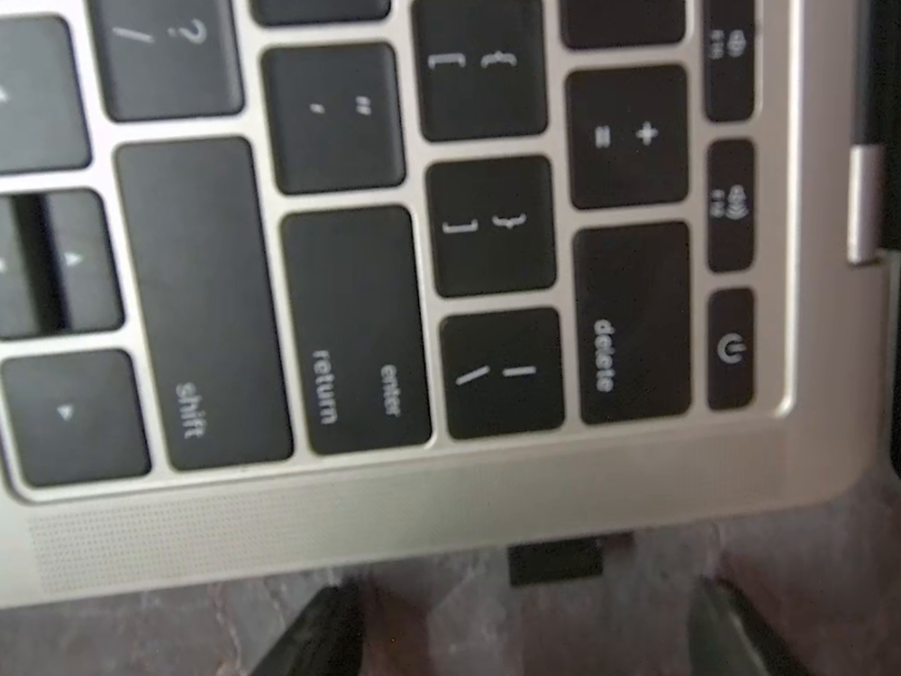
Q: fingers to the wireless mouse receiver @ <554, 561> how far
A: My estimate: 1.1 centimeters.
